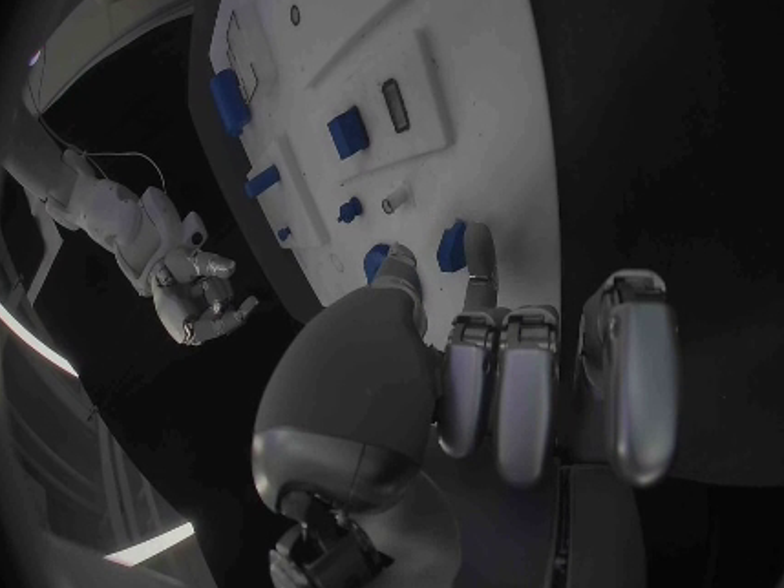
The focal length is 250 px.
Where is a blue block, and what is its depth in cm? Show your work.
Pixel: (348, 132)
Edges: (340, 115), (358, 151)
Apparent size = √((358 − 340)² + (151 − 115)²) = 40 px
True size ≈ 2.1 cm
Distance = focal length × true size / apparent size = 250 × 2.1 / 40 = 13.1 cm
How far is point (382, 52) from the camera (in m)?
0.107
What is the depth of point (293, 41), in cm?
13.0
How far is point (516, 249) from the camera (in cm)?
14.2
